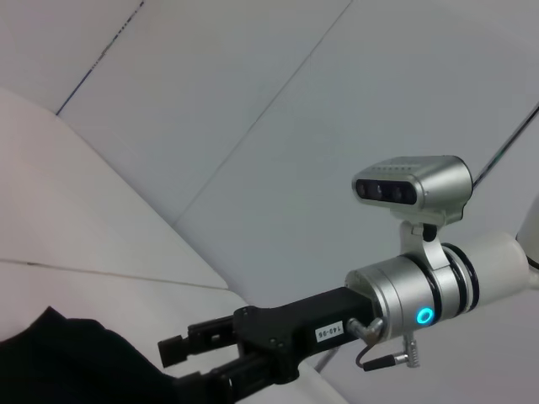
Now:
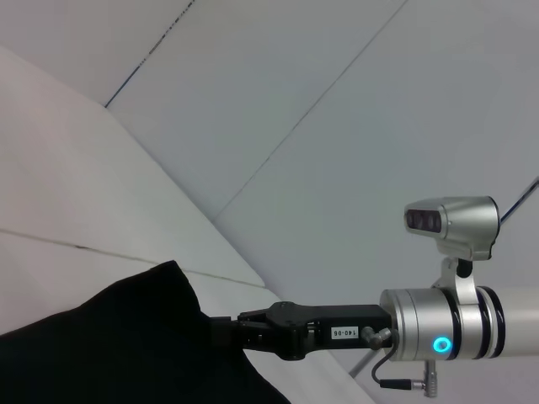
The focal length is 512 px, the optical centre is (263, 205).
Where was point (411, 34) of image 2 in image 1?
[360, 32]
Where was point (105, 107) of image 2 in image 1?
[56, 114]
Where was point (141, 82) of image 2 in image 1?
[93, 87]
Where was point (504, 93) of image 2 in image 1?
[451, 88]
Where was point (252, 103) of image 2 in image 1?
[207, 104]
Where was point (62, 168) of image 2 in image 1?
[10, 182]
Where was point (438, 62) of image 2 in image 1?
[387, 59]
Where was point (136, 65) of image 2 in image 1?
[87, 69]
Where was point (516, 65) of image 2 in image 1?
[461, 59]
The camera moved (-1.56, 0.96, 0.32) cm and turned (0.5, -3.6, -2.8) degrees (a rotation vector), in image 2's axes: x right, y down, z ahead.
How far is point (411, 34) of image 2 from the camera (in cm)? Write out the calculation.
Match in image 1: (360, 32)
Lens distortion: small
With the camera's turn undone = (360, 32) rotated by (-0.5, 3.6, 2.8) degrees = (402, 40)
Disparity in x = 402 - 411 = -9 px, too small to triangulate
Depth by eye ≈ 93.6 cm
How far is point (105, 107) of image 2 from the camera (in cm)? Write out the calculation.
Match in image 1: (56, 114)
Lens distortion: small
With the camera's turn undone = (56, 114) rotated by (-0.5, 3.6, 2.8) degrees = (97, 112)
Disparity in x = 97 - 105 = -8 px, too small to triangulate
Depth by eye ≈ 114.0 cm
